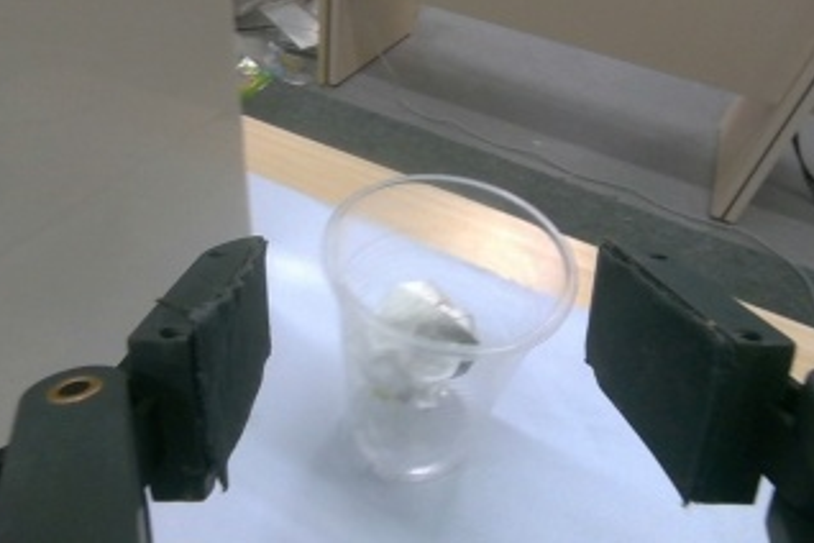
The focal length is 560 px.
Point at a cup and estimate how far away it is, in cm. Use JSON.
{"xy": [449, 259], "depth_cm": 19.3}
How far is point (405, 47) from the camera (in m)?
2.02
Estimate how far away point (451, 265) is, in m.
0.19
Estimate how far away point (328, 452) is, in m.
0.21
